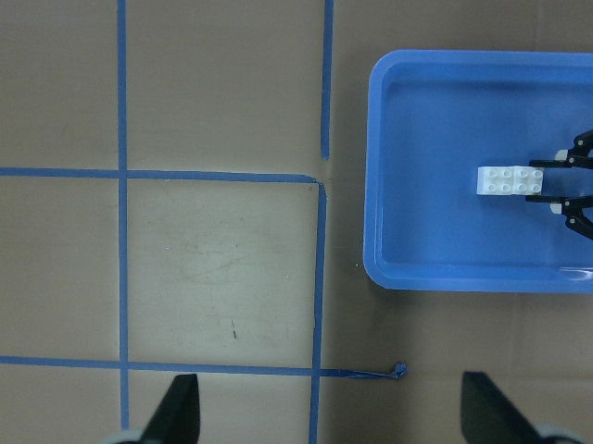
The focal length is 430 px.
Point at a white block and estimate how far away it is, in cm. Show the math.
Pixel: (497, 180)
Endpoints: (477, 180), (542, 180)
Apparent span = 542 - 477 = 65 px
Physical span ≈ 7.0 cm
Distance from the camera = focal length · physical span / apparent span = 430 · 7.0 / 65 = 46.3 cm
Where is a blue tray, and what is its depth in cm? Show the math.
Pixel: (451, 113)
Endpoints: (477, 289), (482, 52)
Apparent span = √((482 - 477)² + (289 - 52)²) = 237 px
Physical span ≈ 26.2 cm
Distance from the camera = focal length · physical span / apparent span = 430 · 26.2 / 237 = 47.5 cm
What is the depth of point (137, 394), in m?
0.545
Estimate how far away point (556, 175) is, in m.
0.503
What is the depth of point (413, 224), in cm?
51.3
